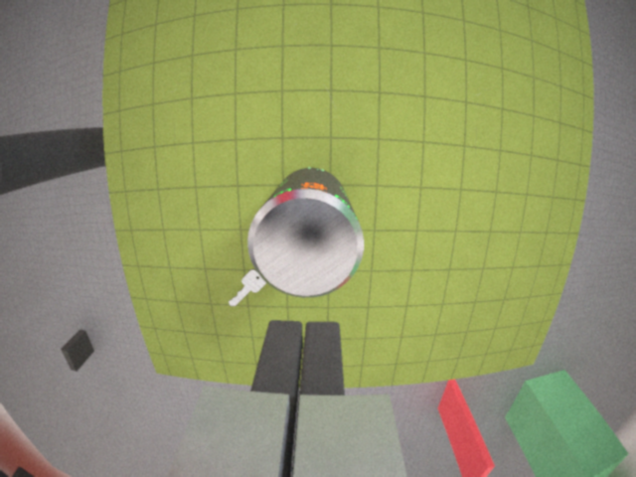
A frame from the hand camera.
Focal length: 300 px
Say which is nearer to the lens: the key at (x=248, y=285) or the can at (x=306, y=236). can
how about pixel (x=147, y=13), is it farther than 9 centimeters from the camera Yes
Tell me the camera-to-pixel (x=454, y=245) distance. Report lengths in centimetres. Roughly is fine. 29
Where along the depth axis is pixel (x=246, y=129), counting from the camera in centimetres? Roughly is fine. 26
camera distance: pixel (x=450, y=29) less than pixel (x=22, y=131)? Yes
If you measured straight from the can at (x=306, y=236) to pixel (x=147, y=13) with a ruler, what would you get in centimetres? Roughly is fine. 29
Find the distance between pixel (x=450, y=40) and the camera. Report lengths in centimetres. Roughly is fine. 23
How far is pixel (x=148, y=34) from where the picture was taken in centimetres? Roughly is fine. 22
